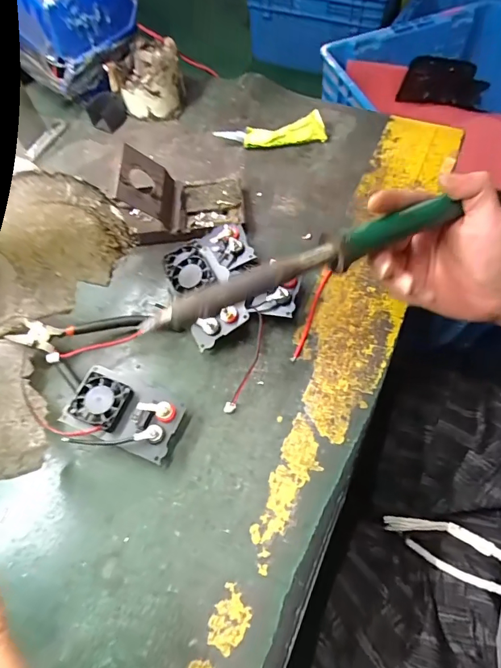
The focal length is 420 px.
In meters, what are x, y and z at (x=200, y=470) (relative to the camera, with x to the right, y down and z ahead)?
(-0.041, 0.111, 0.340)

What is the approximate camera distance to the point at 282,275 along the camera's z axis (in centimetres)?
28.1

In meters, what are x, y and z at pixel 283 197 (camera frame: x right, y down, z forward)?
(0.038, -0.155, 0.474)

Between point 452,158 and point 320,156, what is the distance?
0.499 ft

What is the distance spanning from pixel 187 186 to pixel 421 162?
274 mm

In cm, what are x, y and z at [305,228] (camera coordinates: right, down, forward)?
(6.0, -11.5, 45.4)

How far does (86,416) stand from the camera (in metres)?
0.338

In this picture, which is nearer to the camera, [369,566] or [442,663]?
[442,663]

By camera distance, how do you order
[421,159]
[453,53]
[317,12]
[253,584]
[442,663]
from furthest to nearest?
[317,12]
[453,53]
[421,159]
[442,663]
[253,584]

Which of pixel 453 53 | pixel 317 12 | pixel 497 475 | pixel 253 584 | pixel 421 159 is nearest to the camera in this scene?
pixel 253 584

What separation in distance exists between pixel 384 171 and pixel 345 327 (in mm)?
215

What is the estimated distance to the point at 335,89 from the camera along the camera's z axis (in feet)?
2.570

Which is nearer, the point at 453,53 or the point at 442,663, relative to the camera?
the point at 442,663

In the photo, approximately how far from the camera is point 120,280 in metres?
0.438

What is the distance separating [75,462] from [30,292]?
0.161 metres

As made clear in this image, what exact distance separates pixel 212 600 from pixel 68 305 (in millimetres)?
276

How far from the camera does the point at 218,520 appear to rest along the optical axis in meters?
0.323

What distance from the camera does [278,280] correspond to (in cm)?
28.2

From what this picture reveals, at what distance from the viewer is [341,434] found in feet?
1.137

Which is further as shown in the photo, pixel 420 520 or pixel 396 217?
pixel 420 520

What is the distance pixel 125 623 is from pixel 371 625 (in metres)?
0.214

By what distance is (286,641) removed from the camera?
284mm

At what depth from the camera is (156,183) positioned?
0.420 meters
